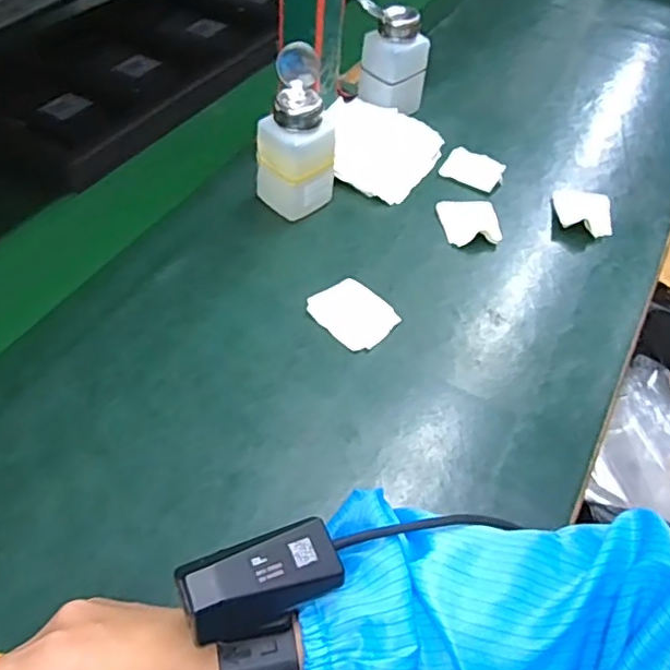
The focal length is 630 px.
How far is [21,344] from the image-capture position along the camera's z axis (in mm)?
442

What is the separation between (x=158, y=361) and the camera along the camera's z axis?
1.442 feet

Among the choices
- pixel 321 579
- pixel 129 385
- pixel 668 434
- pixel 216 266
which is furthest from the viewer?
pixel 668 434

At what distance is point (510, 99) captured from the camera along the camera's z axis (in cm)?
68.8

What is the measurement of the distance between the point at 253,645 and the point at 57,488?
170mm

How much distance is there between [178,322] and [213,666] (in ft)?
0.828

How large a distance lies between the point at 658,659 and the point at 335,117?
0.519 m

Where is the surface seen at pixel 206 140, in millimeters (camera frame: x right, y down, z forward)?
(-126, -189, 604)

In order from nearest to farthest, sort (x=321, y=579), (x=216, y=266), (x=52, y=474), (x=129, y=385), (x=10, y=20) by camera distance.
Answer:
(x=321, y=579)
(x=52, y=474)
(x=129, y=385)
(x=216, y=266)
(x=10, y=20)

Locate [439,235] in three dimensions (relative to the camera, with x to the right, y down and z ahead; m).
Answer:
(0.090, -0.088, 0.554)

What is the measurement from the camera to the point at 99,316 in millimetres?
464

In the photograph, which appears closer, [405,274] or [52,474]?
[52,474]

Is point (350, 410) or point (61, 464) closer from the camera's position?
point (61, 464)

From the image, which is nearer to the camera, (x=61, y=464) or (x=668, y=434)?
(x=61, y=464)

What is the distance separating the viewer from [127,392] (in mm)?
422

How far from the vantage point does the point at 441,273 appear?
1.725ft

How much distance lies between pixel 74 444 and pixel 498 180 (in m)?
0.444

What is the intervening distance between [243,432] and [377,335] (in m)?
0.128

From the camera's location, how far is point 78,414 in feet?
1.333

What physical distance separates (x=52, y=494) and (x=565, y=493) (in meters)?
0.321

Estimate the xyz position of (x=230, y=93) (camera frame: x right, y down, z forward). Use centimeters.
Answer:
(-10.7, -24.5, 63.3)

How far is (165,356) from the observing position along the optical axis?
0.443 meters

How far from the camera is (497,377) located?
0.459 meters
